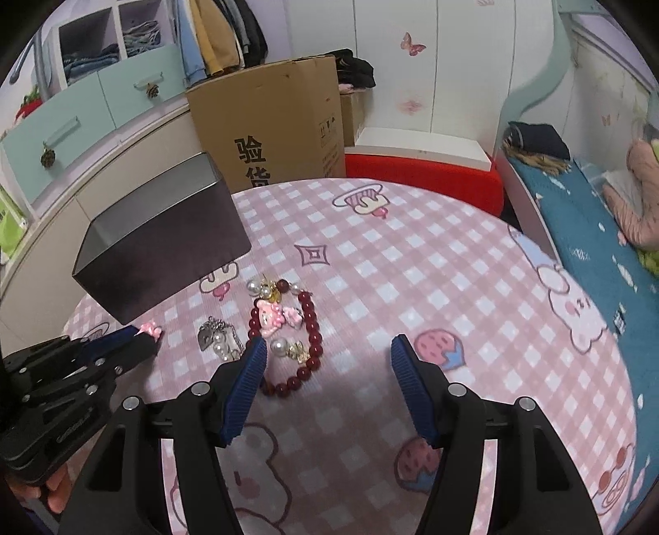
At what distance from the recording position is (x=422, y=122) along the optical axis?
112.2cm

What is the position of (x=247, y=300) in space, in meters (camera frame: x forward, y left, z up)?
(0.171, 0.058, -0.017)

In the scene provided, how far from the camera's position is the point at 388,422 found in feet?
0.369

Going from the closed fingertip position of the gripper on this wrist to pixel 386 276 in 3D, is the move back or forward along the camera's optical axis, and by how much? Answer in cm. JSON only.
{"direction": "forward", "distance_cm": 4.2}

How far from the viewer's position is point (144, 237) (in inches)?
5.47

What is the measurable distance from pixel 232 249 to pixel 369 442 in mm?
165

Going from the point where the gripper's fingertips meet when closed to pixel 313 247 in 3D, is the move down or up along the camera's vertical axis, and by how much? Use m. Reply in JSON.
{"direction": "up", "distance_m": 0.058}

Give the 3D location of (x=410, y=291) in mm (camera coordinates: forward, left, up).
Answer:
(162, -52, -10)

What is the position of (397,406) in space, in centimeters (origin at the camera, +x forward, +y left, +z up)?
(11.7, -3.5, -6.8)

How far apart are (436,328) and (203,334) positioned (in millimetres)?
151

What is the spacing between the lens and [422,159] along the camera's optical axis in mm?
993

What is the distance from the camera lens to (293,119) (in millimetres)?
627

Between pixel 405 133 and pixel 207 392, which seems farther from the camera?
pixel 405 133

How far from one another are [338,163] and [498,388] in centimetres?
97.1

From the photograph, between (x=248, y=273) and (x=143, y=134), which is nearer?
(x=248, y=273)

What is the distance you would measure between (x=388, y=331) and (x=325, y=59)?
89.2cm

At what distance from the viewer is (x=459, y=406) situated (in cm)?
6.5

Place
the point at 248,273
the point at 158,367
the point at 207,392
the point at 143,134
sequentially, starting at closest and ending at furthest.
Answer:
the point at 207,392 → the point at 158,367 → the point at 248,273 → the point at 143,134

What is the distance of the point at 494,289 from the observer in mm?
153

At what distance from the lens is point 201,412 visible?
0.206ft

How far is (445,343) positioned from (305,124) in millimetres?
702

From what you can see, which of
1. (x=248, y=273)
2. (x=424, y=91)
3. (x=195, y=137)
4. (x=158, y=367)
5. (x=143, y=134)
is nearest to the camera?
(x=158, y=367)

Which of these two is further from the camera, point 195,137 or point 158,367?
point 195,137

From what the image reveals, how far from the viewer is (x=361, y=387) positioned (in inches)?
4.97

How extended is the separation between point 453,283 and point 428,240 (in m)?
0.043

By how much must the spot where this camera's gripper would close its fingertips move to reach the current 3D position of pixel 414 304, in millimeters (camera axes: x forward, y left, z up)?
(26, -52, 19)

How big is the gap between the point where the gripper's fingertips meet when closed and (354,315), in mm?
31
